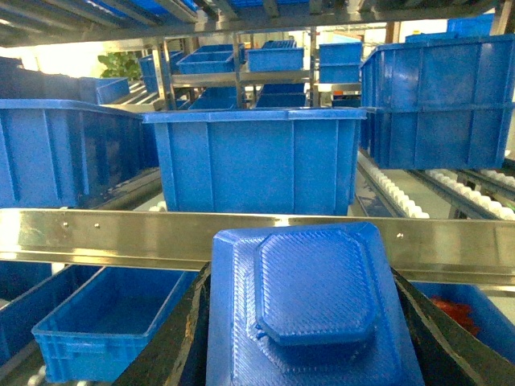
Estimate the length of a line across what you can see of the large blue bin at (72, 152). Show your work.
Physical size ≈ 16.9 cm
Endpoints: (72, 101), (72, 206)
Apparent size = 206 - 101 = 105 px
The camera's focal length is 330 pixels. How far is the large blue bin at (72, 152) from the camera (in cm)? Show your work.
Distance from the camera = focal length * physical size / apparent size = 330 * 16.9 / 105 = 53.1 cm
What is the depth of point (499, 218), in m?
0.539
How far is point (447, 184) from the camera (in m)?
0.748
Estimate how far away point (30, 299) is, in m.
0.981
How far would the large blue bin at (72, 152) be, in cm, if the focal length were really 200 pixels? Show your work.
Distance from the camera = focal length * physical size / apparent size = 200 * 16.9 / 105 = 32.2 cm
